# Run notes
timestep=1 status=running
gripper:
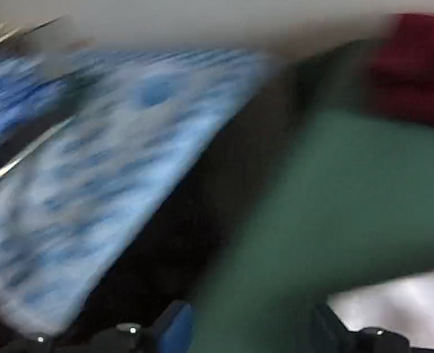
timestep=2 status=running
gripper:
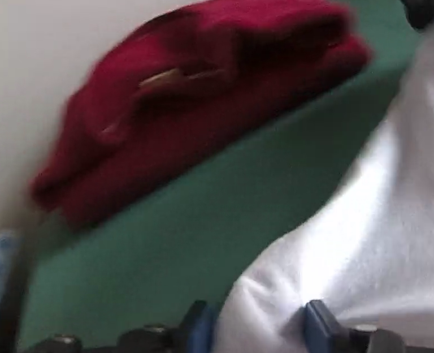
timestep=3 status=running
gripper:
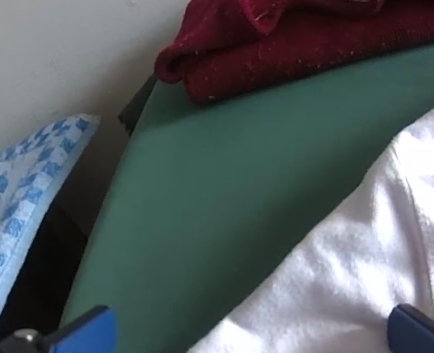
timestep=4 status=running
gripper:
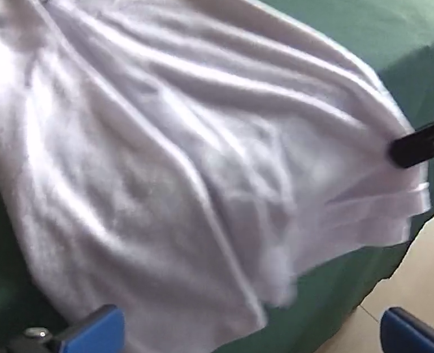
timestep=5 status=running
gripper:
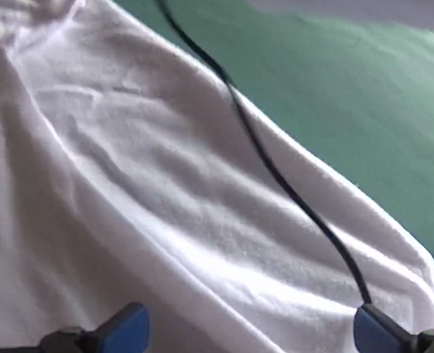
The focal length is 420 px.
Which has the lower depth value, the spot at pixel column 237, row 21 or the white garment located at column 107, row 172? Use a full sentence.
Between the spot at pixel column 237, row 21 and the white garment located at column 107, row 172, the one that comes first in depth is the white garment located at column 107, row 172.
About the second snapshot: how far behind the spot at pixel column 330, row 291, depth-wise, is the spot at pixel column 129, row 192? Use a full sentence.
Measured from the camera, the spot at pixel column 129, row 192 sits behind the spot at pixel column 330, row 291 by 150 mm.
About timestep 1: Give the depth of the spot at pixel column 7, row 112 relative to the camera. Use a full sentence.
The spot at pixel column 7, row 112 appears at a camera distance of 594 mm.
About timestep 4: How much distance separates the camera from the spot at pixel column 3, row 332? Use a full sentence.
The spot at pixel column 3, row 332 sits 164 mm from the camera.
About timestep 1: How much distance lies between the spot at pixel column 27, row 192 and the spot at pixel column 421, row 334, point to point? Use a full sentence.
The distance separating the spot at pixel column 27, row 192 and the spot at pixel column 421, row 334 is roughly 396 mm.
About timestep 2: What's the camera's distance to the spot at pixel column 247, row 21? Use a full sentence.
The z-distance from the camera to the spot at pixel column 247, row 21 is 245 mm.
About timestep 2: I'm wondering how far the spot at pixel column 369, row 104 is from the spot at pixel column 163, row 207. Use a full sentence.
As the crow flies, the spot at pixel column 163, row 207 to the spot at pixel column 369, row 104 is 148 mm.
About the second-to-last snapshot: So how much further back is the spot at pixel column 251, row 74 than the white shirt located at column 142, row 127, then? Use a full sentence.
The spot at pixel column 251, row 74 is more remote from the camera than the white shirt located at column 142, row 127 by 40 mm.
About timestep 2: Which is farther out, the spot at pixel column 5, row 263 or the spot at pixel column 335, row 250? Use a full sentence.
Checking the spot at pixel column 5, row 263 against the spot at pixel column 335, row 250, the farther from the camera turns out to be the spot at pixel column 5, row 263.
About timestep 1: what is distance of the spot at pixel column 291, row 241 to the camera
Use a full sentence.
The spot at pixel column 291, row 241 has a depth from the camera of 296 mm.
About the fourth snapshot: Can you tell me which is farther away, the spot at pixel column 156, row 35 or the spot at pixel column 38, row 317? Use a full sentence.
Comparing the spot at pixel column 38, row 317 and the spot at pixel column 156, row 35, the more distant object is the spot at pixel column 156, row 35.
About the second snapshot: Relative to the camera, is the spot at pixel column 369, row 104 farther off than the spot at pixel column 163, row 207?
No
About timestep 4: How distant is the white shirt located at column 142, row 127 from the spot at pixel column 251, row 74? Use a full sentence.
The straight-line distance between the spot at pixel column 251, row 74 and the white shirt located at column 142, row 127 is 79 mm.
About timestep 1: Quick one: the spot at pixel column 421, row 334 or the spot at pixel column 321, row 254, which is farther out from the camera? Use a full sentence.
In terms of distance to the camera, between the spot at pixel column 321, row 254 and the spot at pixel column 421, row 334 the larger belongs to the spot at pixel column 321, row 254.
